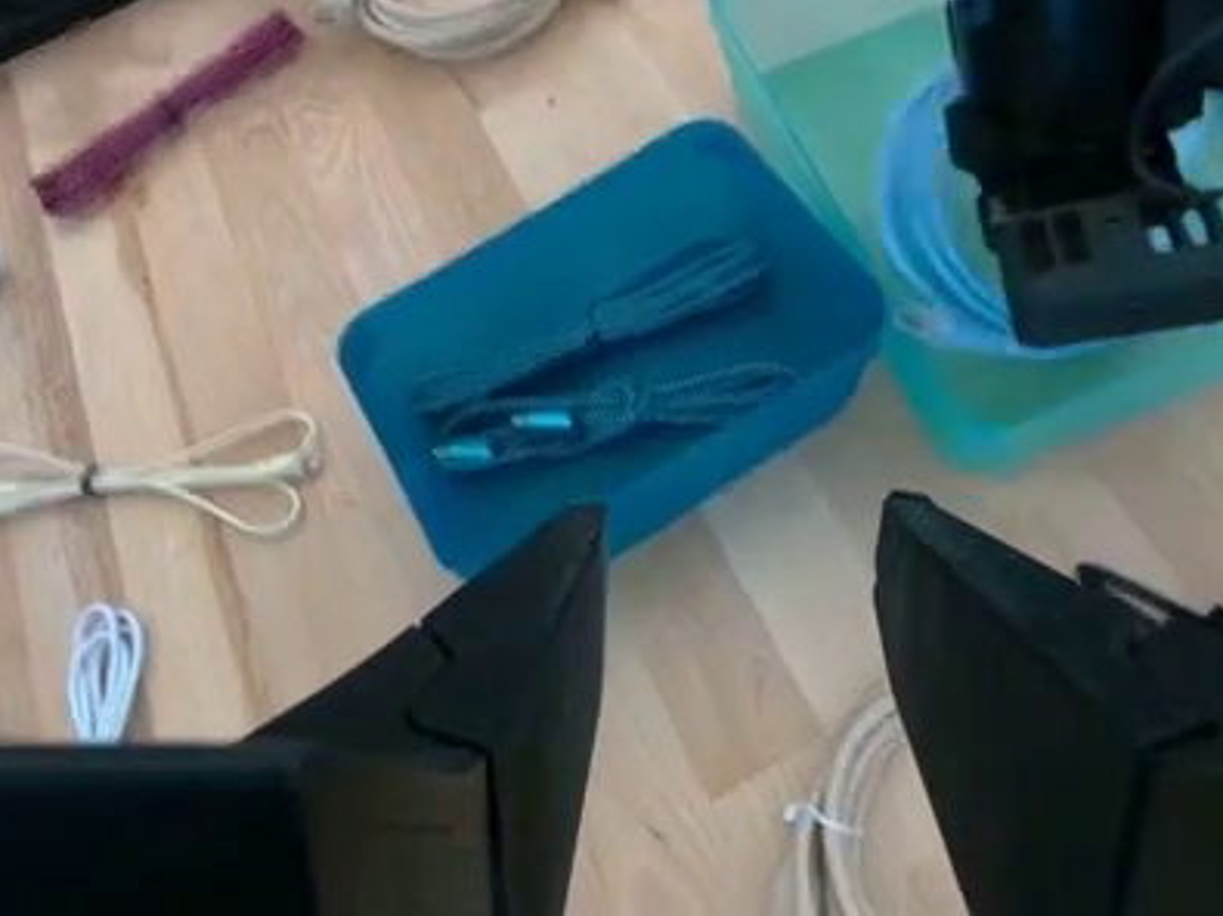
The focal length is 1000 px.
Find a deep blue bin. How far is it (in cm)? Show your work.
Location: (692, 190)
Opposite edges: (403, 484), (827, 235)
Size in the image = √((827 - 403)² + (484 - 235)²) = 492 px
True size ≈ 20.3 cm
Distance = focal length × true size / size in the image = 1000 × 20.3 / 492 = 41.3 cm
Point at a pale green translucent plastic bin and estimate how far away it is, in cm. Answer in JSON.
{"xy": [825, 4], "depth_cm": 49.6}
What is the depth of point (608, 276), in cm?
44.9
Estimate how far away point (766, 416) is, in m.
0.37
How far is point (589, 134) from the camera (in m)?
0.51
